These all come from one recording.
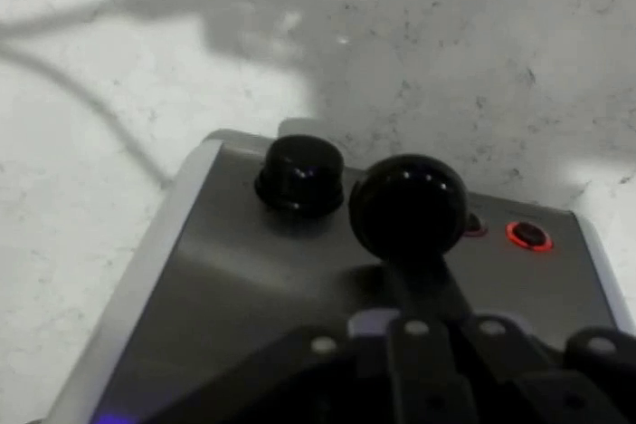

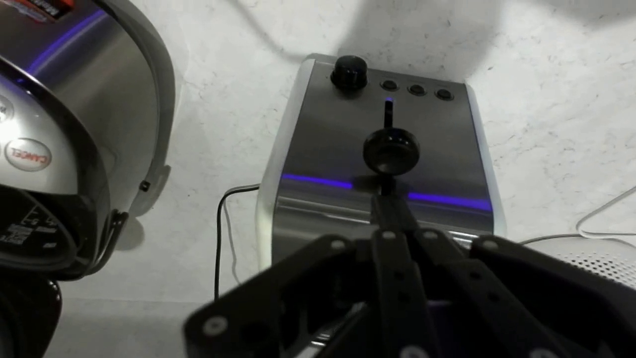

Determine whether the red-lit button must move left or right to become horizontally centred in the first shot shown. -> left
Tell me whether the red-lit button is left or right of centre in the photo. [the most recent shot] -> left
